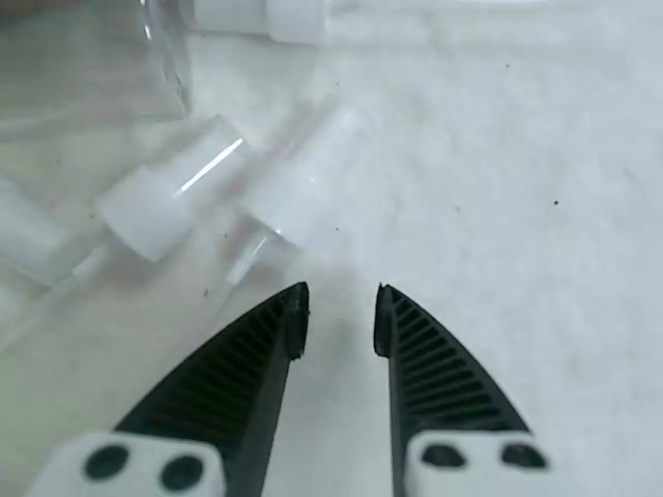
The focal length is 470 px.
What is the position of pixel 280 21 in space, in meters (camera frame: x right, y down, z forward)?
(-0.018, -0.066, 0.137)

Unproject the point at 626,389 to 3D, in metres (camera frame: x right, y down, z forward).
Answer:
(0.087, 0.043, 0.143)

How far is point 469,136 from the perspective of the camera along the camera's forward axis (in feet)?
0.489

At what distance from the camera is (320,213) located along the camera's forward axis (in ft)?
0.426

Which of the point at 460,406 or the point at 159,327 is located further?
the point at 159,327

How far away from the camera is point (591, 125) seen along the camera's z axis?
150 mm

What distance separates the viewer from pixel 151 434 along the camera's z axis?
0.262 feet

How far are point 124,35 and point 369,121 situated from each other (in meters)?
0.082

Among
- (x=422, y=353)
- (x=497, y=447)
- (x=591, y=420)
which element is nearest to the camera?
(x=497, y=447)

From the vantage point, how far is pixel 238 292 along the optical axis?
144mm

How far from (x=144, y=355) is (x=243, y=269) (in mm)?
43

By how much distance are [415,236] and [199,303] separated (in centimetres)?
7.0

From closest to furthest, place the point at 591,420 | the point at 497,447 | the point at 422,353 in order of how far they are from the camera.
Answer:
the point at 497,447 → the point at 422,353 → the point at 591,420

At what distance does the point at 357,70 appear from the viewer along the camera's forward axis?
150 mm

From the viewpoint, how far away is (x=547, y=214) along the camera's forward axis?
14.7cm

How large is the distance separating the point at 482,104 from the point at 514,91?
11 mm

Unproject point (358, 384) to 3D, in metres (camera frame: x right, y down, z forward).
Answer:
(0.005, 0.041, 0.142)

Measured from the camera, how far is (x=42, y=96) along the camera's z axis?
14.8cm

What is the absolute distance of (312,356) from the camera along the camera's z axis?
143 millimetres

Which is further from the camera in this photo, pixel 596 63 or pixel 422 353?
pixel 596 63

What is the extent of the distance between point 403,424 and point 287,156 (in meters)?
0.077

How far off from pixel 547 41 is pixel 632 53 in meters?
0.028

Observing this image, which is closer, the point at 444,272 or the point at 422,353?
the point at 422,353
